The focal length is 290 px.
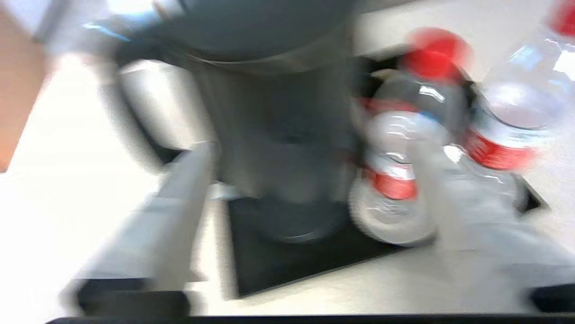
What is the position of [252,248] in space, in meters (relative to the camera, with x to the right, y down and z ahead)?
(-0.040, 0.096, 0.346)

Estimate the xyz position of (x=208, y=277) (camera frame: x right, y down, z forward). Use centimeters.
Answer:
(-9.0, 12.8, 33.8)

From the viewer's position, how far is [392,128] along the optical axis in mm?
240

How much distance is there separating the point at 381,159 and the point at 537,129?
13.1 centimetres

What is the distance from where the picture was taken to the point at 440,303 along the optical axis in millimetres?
295

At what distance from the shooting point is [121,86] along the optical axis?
0.676 ft

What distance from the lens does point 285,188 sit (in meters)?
0.264

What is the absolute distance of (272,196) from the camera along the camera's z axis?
27.5cm

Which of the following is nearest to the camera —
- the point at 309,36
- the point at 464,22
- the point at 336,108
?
the point at 309,36

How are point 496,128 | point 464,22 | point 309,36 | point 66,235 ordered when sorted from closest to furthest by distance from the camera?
1. point 309,36
2. point 496,128
3. point 66,235
4. point 464,22

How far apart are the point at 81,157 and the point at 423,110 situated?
51.1 centimetres

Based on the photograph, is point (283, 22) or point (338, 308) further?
point (338, 308)

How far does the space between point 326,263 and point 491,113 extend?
0.220 metres

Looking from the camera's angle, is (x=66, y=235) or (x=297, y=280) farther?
(x=66, y=235)

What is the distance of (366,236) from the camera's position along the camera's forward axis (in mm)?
339

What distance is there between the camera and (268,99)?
194 mm

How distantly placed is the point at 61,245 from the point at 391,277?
421mm

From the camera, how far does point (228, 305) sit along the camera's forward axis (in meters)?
0.317

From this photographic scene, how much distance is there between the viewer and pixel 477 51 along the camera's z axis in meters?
0.518

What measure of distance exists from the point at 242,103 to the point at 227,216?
0.212m

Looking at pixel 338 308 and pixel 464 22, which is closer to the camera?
pixel 338 308

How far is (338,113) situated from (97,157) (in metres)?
0.428

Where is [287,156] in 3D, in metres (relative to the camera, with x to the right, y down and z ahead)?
(0.001, -0.008, 0.233)
